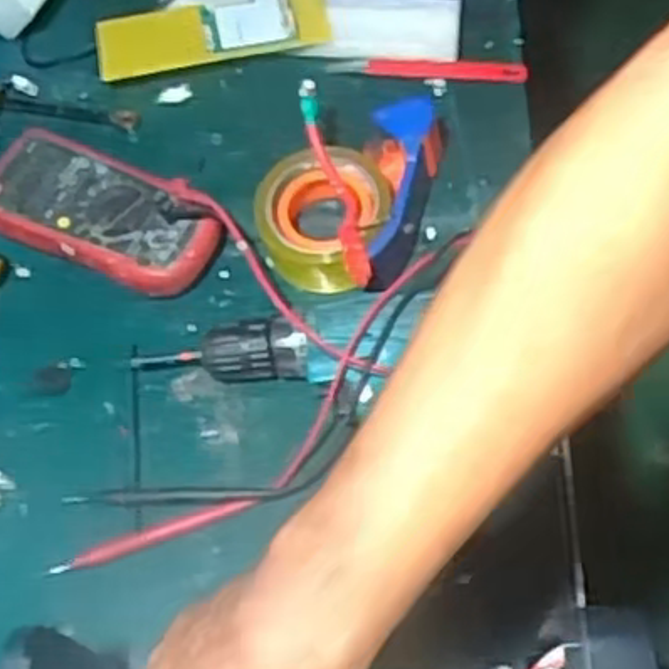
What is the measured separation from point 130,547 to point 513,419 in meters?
0.399

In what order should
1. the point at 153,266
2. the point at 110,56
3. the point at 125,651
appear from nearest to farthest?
the point at 125,651, the point at 153,266, the point at 110,56

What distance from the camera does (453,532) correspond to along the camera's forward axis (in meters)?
0.372

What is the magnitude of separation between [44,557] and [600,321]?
466mm

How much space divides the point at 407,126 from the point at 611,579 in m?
0.863

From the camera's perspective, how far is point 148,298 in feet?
2.554

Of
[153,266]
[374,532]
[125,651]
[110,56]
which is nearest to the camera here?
[374,532]

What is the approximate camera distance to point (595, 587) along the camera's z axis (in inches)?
54.50

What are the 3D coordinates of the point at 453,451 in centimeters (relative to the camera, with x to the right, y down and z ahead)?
(4.1, 4.0, 36.0)

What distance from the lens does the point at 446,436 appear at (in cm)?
36.0

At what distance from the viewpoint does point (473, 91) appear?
86.1 centimetres

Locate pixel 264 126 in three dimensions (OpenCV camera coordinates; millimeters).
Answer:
(-57, -171, 864)

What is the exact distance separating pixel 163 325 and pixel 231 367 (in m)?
0.073

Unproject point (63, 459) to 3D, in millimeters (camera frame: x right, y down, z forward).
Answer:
(-182, 84, 732)

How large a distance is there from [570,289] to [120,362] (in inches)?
18.89

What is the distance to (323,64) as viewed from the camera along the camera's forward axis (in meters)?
0.880

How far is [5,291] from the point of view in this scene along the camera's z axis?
0.799 meters

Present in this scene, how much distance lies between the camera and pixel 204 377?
75.7 cm

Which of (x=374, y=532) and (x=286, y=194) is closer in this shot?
(x=374, y=532)

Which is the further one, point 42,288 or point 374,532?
point 42,288

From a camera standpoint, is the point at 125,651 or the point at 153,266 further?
the point at 153,266

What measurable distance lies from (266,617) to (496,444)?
0.110 meters

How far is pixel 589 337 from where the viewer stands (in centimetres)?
35.2
